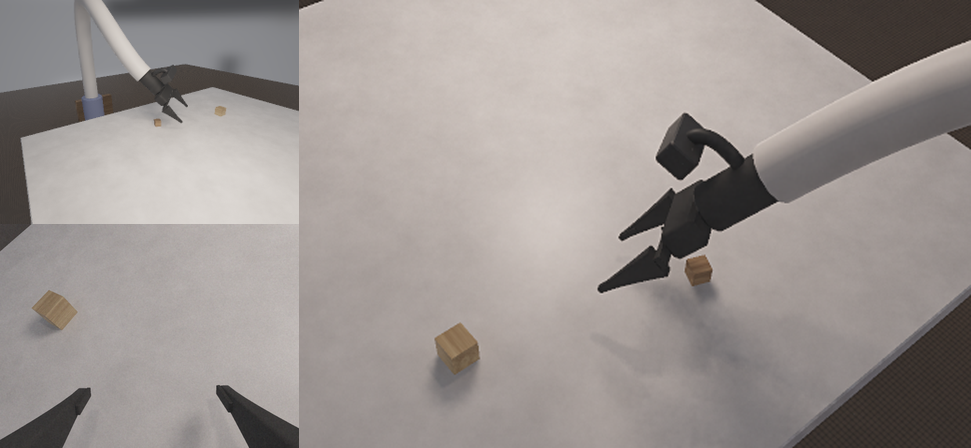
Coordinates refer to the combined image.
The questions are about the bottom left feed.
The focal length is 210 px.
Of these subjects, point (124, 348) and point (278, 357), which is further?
point (124, 348)

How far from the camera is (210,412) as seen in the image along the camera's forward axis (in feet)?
0.489

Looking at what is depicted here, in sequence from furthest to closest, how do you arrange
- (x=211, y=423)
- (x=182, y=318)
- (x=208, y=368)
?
1. (x=182, y=318)
2. (x=208, y=368)
3. (x=211, y=423)

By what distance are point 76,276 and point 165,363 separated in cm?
18.6

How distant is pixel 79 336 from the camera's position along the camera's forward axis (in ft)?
0.732

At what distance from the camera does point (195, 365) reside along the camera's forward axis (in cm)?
17.0

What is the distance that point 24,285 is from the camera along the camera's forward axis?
307mm

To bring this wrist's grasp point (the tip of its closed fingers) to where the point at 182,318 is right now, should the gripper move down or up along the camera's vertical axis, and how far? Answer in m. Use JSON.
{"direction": "up", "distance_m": 0.051}

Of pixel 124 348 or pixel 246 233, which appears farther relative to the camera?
pixel 246 233

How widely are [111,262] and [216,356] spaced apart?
0.618ft

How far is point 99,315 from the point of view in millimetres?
231

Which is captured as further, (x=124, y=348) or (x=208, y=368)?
(x=124, y=348)

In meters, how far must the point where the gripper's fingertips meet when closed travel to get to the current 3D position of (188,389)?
0.042

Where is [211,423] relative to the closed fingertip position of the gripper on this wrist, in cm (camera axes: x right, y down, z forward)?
(4.1, 2.7, 1.4)

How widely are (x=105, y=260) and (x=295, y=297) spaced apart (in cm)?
22.3

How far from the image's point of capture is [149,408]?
0.163 m

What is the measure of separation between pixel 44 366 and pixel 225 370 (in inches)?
6.93

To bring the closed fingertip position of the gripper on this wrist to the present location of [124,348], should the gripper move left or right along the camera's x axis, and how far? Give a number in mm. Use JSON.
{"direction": "left", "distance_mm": 26}

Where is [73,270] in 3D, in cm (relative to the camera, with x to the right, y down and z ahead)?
(-10.6, -9.1, 29.0)

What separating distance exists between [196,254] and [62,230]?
260 mm

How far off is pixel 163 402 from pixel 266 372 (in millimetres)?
80

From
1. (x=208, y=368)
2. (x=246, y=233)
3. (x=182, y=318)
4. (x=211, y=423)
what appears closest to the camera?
(x=211, y=423)

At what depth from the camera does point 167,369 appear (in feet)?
0.575

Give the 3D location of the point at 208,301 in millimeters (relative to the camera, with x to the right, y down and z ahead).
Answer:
(56, -33, 199)

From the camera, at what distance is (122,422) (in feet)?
0.535

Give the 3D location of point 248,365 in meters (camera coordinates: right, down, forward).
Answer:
(0.076, 0.022, 0.158)

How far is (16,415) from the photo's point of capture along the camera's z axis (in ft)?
0.635
